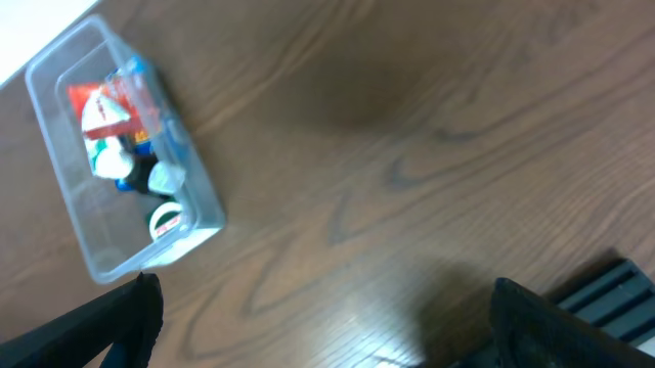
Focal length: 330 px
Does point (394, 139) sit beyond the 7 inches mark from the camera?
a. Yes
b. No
a
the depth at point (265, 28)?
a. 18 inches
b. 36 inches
a
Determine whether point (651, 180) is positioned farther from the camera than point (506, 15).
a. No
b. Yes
a
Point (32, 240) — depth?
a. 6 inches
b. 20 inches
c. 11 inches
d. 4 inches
b
